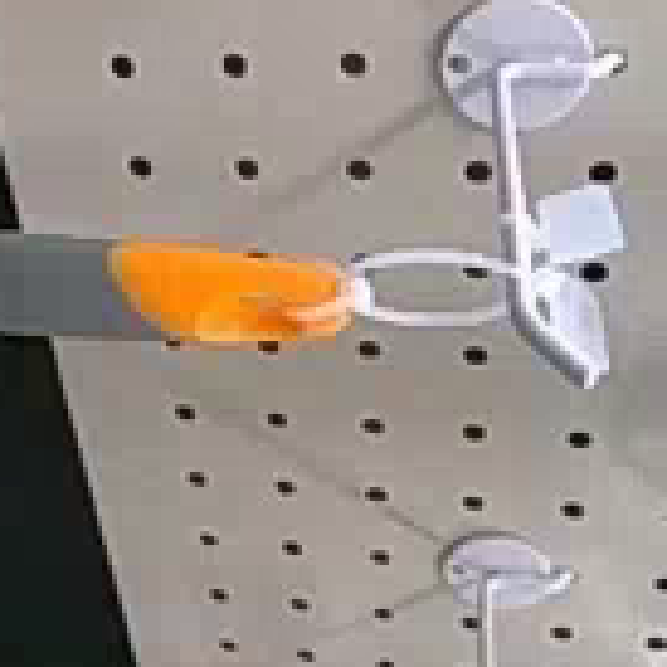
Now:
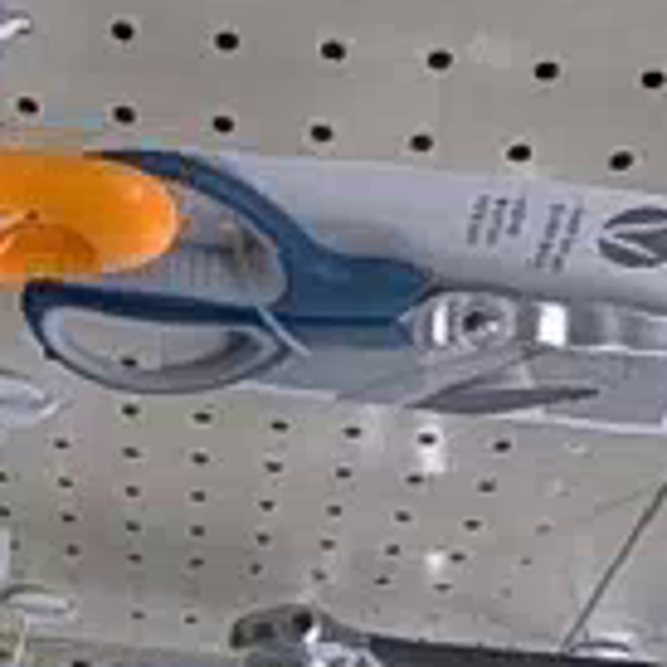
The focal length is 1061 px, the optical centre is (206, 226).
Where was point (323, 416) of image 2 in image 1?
out of view
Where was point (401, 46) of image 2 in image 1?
out of view
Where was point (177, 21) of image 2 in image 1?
out of view
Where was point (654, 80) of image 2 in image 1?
out of view
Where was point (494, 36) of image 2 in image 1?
out of view
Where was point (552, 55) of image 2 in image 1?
out of view
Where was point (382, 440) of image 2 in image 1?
out of view
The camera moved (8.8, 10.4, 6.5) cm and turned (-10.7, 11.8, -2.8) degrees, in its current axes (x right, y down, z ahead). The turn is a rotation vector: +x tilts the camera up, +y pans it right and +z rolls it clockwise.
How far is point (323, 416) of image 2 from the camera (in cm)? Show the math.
Same point in image 1: out of view, so can't triangulate
Estimated depth ≈ 40.2 cm
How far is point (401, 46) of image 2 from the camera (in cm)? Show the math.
Same point in image 1: out of view, so can't triangulate
Estimated depth ≈ 28.5 cm
